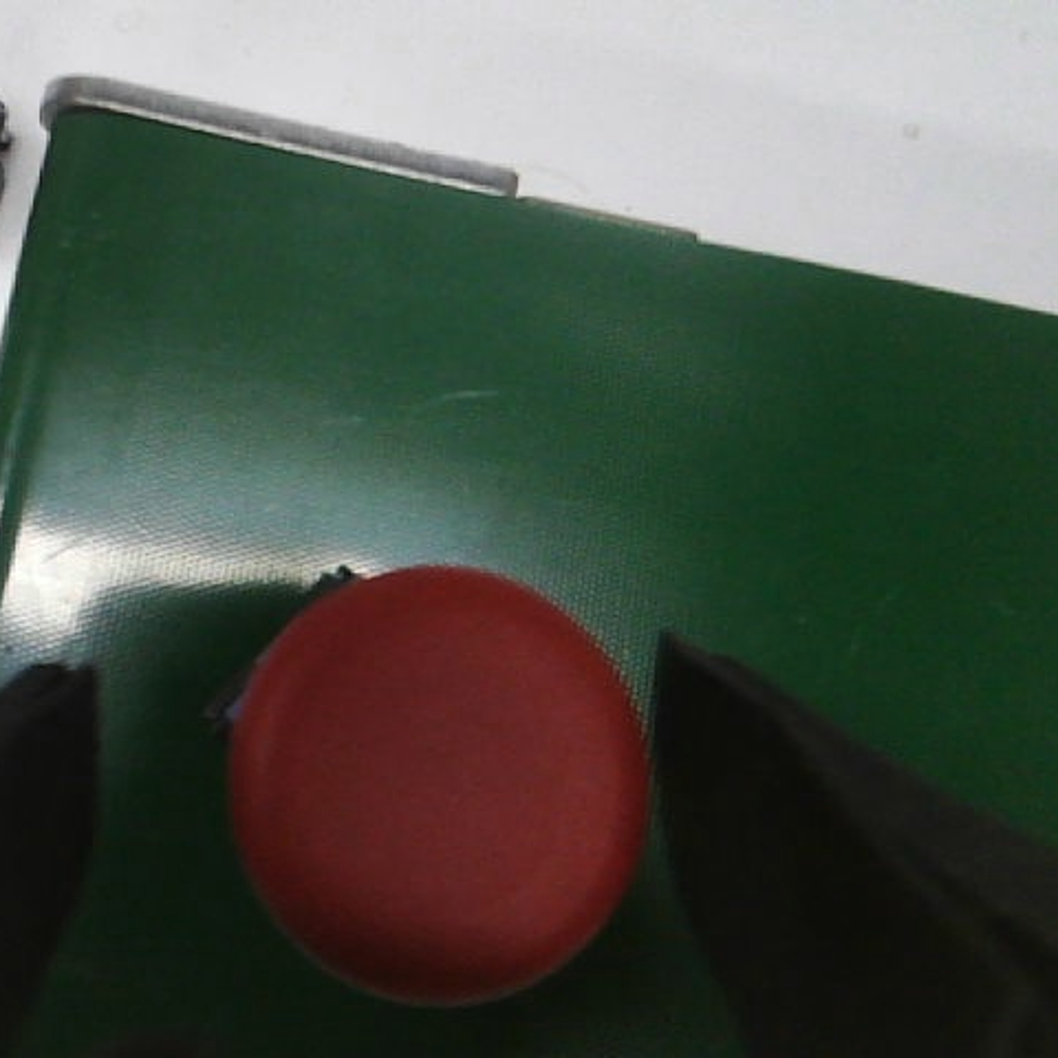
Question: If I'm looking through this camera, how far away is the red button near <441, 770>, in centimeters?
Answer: about 10.9cm

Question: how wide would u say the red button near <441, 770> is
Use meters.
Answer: about 0.043m

